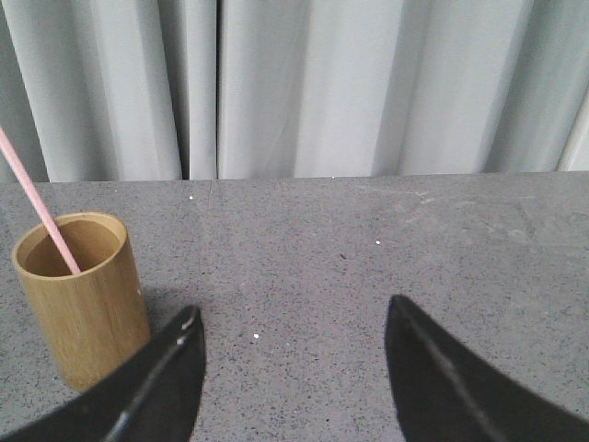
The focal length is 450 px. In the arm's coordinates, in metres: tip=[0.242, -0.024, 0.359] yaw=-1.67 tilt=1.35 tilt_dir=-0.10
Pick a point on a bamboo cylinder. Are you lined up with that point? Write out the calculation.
Bamboo cylinder: at (90, 317)
Where the gripper would land if lowered vertically: below the image
Error right in the image: about -0.153 m
Error up in the image: about 0.153 m
Image right, in the arm's axes = (cos(yaw), sin(yaw)) = (cos(-1.67), sin(-1.67)) = (-0.099, -0.995)
Image up, in the arm's axes = (-sin(yaw), cos(yaw)) = (0.995, -0.099)
Move = error right * image right + error up * image up = -0.153 * (-0.099, -0.995) + 0.153 * (0.995, -0.099) = (0.167, 0.137) m
Target = tip + move = (0.242, -0.024) + (0.167, 0.137) = (0.409, 0.113) m
Distance to move = sqrt(0.167^2 + 0.137^2) = 0.216 m
Lined up (within 0.02 m)? 0.216 >= 0.02, so no
